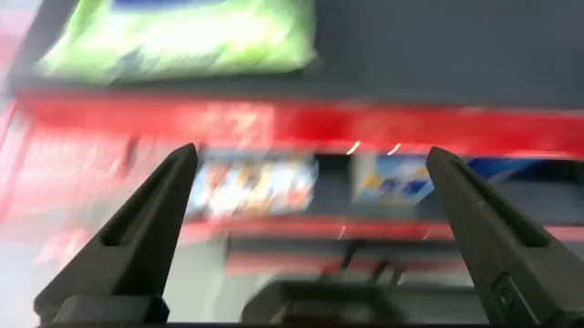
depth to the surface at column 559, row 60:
24.2 centimeters
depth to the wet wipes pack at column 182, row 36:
20.9 centimeters
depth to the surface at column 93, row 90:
23.9 centimeters
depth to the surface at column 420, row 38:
25.1 centimeters
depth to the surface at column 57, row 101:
24.0 centimeters
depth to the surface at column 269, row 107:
23.6 centimeters
